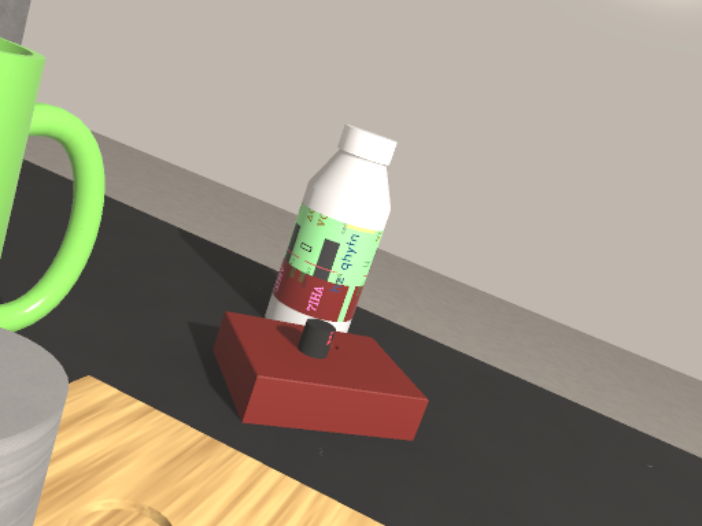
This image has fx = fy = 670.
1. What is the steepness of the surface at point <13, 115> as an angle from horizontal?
roughly 90 degrees
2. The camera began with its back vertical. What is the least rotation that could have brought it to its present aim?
roughly 13 degrees
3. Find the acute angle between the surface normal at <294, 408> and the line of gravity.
roughly 90 degrees
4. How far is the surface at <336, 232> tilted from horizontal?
roughly 90 degrees
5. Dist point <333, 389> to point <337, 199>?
roughly 115 millimetres
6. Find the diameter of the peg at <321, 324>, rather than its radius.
roughly 14 millimetres
